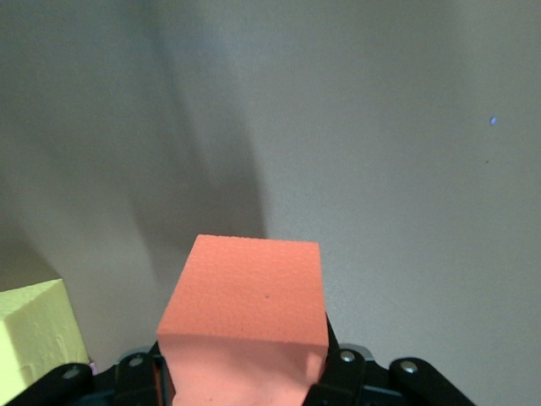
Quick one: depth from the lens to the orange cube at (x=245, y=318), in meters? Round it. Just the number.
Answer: 0.11
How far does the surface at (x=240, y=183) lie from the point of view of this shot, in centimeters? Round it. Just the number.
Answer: 23
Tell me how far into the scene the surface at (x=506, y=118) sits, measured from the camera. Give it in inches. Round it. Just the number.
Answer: 10
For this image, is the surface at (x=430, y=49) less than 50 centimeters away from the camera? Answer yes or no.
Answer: Yes
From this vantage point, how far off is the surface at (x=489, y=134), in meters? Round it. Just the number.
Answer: 0.25
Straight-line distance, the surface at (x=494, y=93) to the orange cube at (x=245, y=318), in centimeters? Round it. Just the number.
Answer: 25
